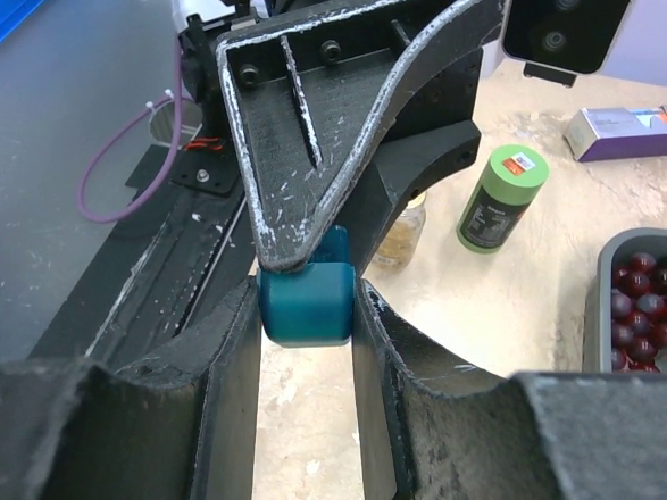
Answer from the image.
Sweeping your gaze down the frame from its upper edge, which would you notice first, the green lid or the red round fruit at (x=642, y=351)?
The green lid
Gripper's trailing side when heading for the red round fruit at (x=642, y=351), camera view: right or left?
Left
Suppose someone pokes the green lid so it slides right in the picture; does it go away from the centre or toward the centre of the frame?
Away from the centre
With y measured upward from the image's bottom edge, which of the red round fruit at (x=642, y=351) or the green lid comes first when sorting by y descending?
The green lid
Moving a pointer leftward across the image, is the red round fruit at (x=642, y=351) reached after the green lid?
No
